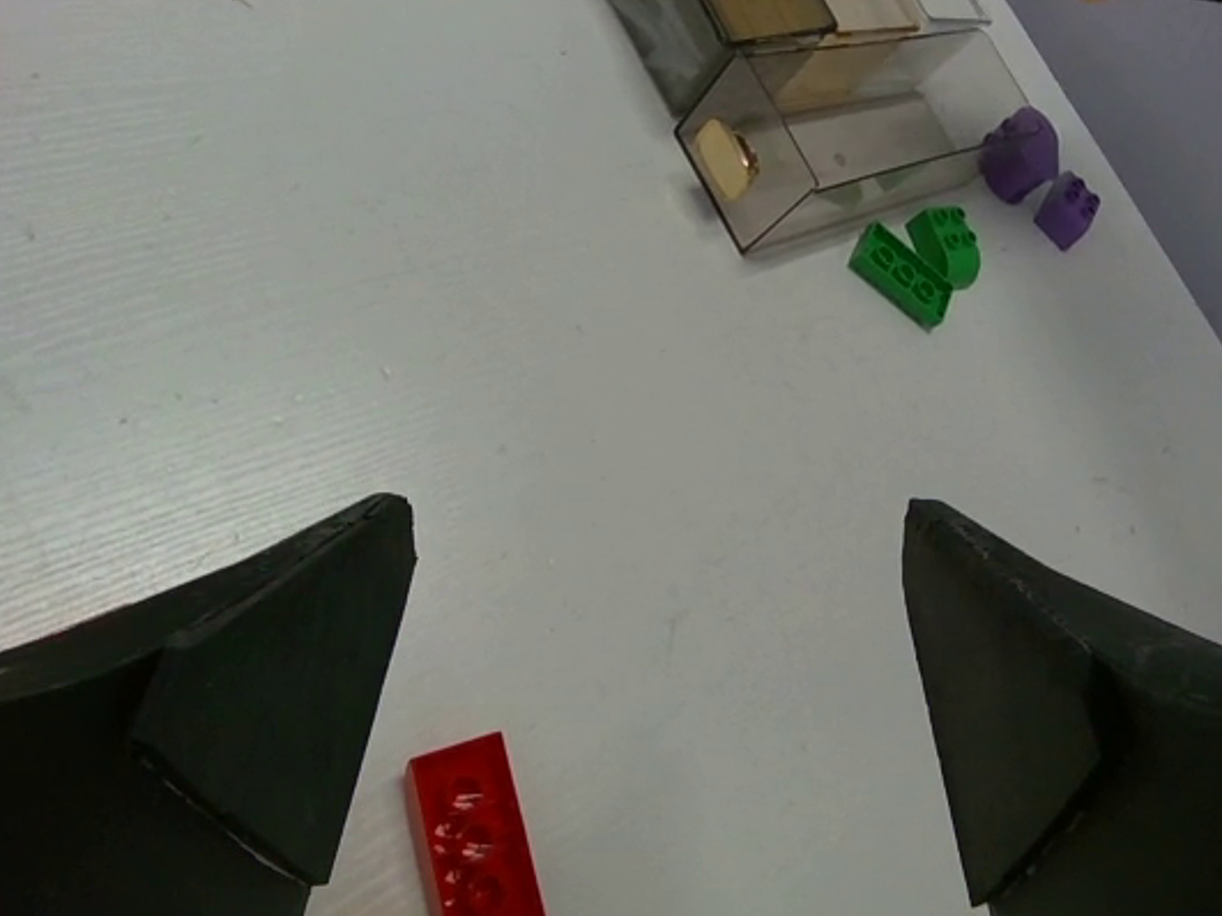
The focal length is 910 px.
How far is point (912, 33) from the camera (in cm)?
52.1
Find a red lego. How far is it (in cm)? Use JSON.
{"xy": [484, 898], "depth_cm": 29.0}
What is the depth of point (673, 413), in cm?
41.7
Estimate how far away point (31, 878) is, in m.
0.07
